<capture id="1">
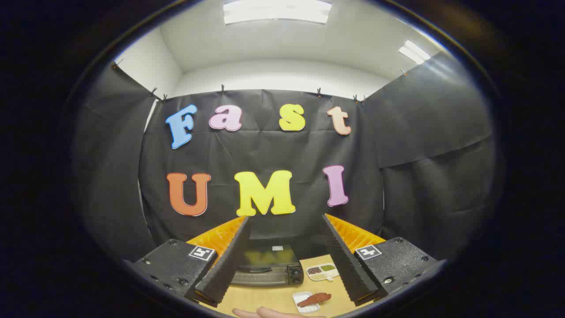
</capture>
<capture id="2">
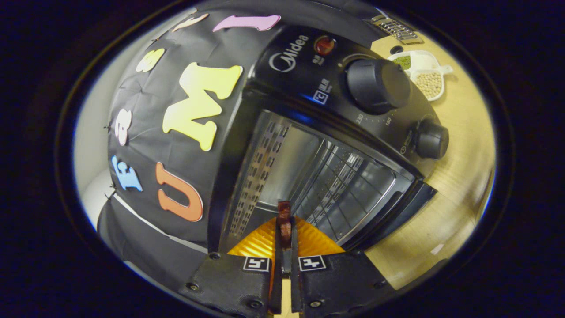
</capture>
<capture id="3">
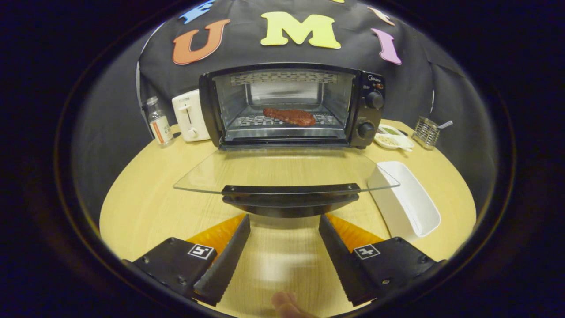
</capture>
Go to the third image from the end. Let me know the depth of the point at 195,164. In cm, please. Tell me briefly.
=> About 77 cm.
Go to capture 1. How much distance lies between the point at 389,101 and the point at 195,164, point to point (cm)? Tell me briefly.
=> Looks like 157 cm.
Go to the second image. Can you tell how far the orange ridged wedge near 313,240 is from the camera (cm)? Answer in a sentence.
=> Its depth is about 9 cm.
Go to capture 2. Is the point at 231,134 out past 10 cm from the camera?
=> no
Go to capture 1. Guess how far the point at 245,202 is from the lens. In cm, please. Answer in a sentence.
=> The camera is 78 cm from the point at 245,202.
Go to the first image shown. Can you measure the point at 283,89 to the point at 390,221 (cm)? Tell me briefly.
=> Straight line: 160 cm.
